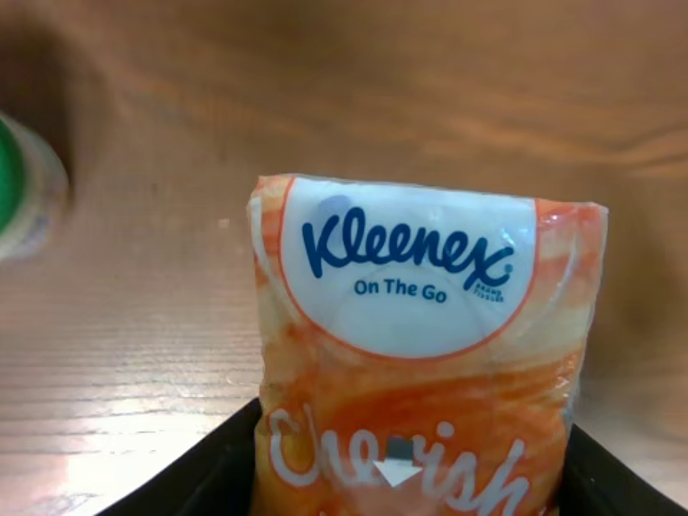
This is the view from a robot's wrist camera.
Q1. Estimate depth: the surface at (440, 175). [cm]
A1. 29.5 cm

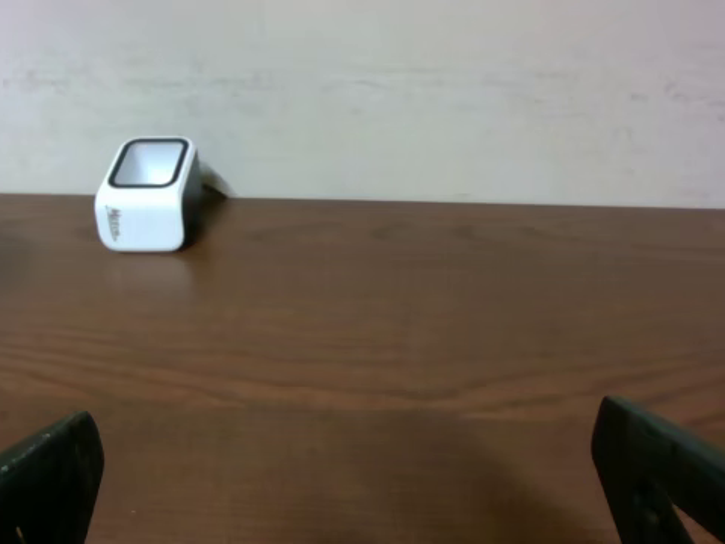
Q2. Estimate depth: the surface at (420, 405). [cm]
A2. 32.1 cm

